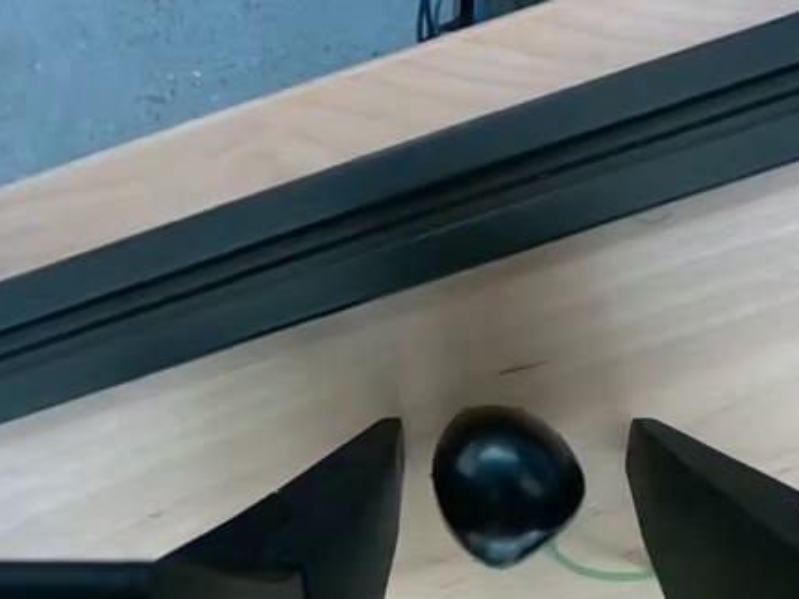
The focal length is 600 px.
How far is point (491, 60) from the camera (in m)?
0.101
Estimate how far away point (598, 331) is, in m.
0.108
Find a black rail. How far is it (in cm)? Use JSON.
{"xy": [402, 204], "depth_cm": 9.8}
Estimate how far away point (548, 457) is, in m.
0.096
